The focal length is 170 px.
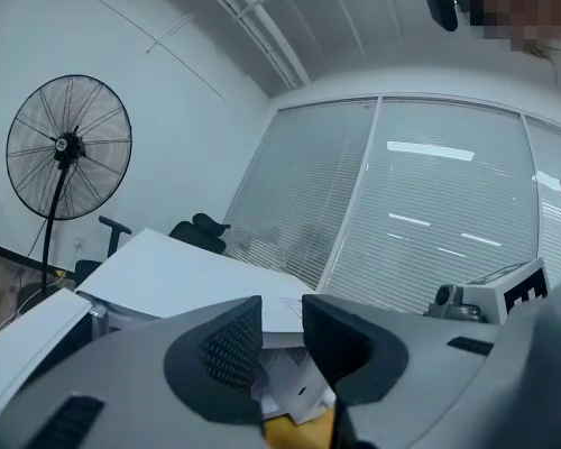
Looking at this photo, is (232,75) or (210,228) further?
(232,75)

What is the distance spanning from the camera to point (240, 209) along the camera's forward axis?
58.88 inches

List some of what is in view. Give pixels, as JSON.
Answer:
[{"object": "fan", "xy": [67, 147]}]

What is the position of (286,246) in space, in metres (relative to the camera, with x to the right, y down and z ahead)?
(0.042, 0.148, 1.139)

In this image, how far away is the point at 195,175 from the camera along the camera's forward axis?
137.5cm

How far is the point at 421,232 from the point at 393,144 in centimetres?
58.7

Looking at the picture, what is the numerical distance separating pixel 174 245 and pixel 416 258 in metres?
0.982

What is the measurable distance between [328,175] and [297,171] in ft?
0.859

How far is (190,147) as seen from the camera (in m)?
1.294

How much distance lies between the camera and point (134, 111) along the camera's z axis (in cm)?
89.8

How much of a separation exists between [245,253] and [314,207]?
2.136 ft

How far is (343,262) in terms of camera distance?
90.2 cm

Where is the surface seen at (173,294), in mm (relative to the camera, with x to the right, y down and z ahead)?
(-118, 79, 164)

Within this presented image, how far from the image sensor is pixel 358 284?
2.716ft

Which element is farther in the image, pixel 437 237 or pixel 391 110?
pixel 391 110

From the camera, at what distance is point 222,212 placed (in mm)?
1601

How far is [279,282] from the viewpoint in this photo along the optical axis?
40.4cm
